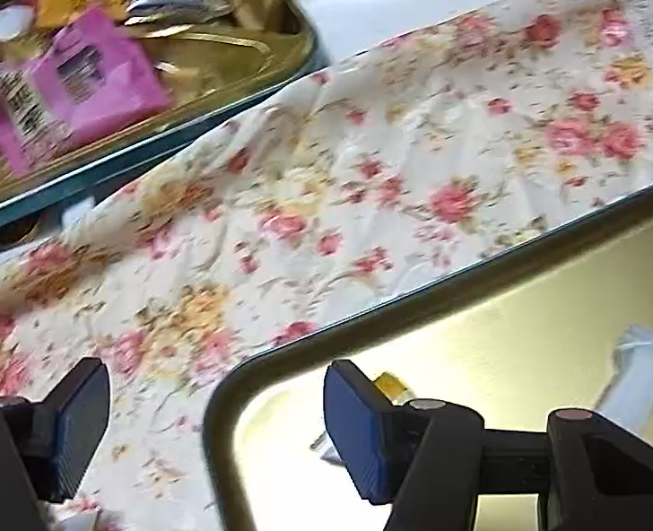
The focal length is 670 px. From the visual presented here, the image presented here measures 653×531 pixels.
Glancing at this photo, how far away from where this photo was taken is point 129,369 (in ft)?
1.15

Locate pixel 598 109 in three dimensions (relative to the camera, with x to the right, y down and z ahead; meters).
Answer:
(0.168, -0.090, 0.377)

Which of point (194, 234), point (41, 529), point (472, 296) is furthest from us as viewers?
point (194, 234)

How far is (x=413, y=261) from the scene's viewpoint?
0.36 metres

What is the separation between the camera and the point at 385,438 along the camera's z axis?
0.319 ft

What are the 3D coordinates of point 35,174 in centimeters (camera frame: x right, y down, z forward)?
(-16.6, -5.1, 35.5)

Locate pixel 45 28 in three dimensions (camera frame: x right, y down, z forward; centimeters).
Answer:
(-17.4, -14.9, 37.5)

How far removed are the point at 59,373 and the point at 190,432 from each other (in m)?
0.09

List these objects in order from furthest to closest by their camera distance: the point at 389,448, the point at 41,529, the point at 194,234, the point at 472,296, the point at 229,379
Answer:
1. the point at 194,234
2. the point at 472,296
3. the point at 229,379
4. the point at 389,448
5. the point at 41,529

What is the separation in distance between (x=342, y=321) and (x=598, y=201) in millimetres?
161

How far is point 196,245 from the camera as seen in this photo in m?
0.38

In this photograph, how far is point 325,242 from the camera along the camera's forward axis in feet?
1.21

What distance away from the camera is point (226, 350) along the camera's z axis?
35.0 centimetres

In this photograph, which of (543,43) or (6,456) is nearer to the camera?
(6,456)

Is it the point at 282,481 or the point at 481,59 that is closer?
the point at 282,481

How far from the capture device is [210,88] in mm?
383

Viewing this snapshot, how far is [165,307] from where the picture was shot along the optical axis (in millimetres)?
364

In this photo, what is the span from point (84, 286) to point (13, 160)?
8.9cm

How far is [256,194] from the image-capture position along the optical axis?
1.265 ft

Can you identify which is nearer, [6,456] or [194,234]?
[6,456]

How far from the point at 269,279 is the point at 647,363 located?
0.20 meters

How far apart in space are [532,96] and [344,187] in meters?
0.13

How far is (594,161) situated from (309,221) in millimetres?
169
